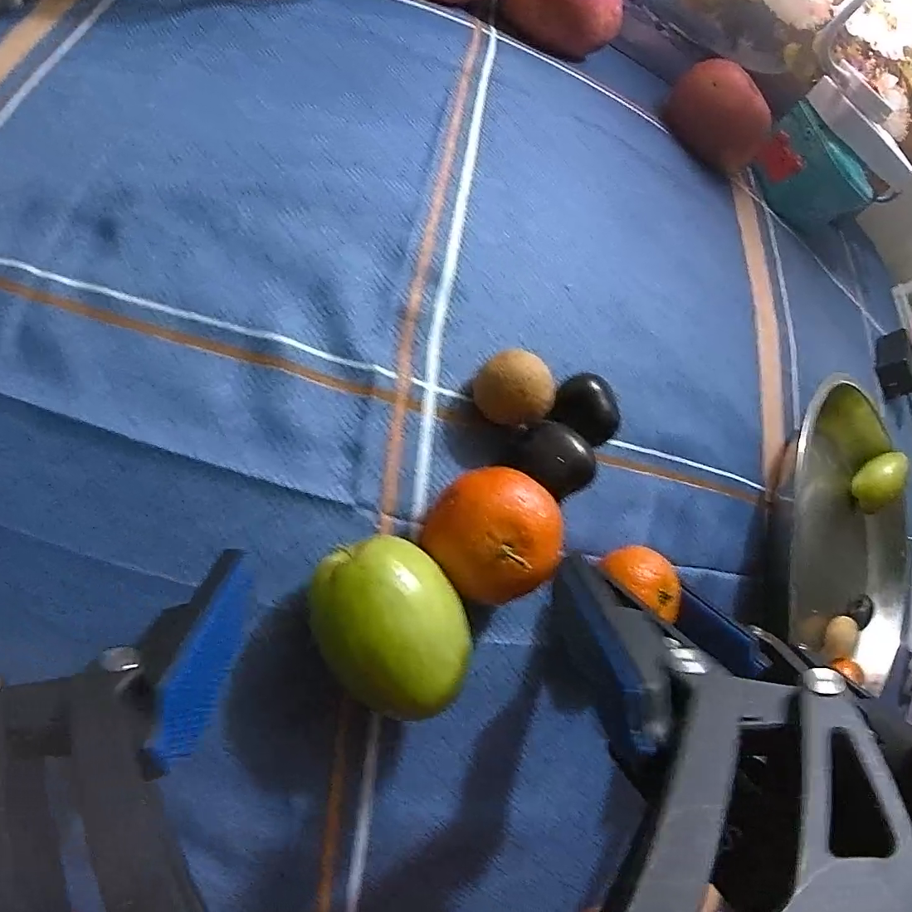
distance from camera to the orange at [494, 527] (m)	0.129
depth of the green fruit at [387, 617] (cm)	11.2
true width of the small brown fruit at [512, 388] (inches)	1.1
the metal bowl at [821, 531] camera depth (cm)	23.1
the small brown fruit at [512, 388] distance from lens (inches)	6.1
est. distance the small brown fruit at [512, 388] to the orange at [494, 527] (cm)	4.7
